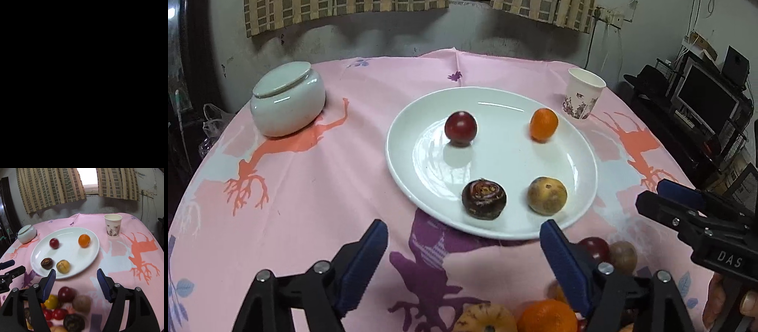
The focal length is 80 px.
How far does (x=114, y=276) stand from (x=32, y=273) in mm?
269

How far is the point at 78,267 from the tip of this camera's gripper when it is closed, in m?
0.09

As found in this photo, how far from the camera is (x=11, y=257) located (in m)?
0.31

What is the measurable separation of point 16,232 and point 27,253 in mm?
1128

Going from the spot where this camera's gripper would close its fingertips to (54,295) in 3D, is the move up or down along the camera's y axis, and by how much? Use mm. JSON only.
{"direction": "down", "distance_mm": 67}

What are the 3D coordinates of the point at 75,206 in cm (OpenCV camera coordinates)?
(-7.7, -54.5, 86.1)

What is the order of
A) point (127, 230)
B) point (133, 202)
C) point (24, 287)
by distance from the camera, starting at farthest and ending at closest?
1. point (133, 202)
2. point (127, 230)
3. point (24, 287)

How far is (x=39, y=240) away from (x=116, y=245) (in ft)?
1.22

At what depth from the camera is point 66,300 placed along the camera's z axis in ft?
0.47

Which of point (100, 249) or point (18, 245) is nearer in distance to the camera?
point (100, 249)

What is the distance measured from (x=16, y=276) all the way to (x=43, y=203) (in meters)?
1.08

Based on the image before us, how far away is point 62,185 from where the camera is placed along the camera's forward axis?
59.7 centimetres

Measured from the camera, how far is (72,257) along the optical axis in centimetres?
25.5

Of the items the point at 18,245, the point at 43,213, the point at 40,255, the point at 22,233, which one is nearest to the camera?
the point at 40,255

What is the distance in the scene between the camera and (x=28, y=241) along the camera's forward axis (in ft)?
1.29

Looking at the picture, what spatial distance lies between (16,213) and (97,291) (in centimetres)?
169.3

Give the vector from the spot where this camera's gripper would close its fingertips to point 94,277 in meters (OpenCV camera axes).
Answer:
(0.040, 0.036, 0.067)

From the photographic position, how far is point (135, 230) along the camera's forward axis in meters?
0.30

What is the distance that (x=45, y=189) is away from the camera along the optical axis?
0.64m

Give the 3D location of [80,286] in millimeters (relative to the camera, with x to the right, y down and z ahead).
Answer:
(-4, 93, 184)

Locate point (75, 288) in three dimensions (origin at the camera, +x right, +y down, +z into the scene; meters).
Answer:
(-0.016, 0.099, 0.181)

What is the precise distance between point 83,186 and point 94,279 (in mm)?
910

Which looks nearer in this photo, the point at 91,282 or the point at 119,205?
the point at 91,282

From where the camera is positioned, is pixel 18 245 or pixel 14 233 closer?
pixel 18 245

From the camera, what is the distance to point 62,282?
0.641 feet

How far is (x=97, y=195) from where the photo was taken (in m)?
0.72

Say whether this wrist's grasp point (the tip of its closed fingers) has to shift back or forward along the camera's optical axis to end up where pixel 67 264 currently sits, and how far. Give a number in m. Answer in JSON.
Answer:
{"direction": "forward", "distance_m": 0.071}
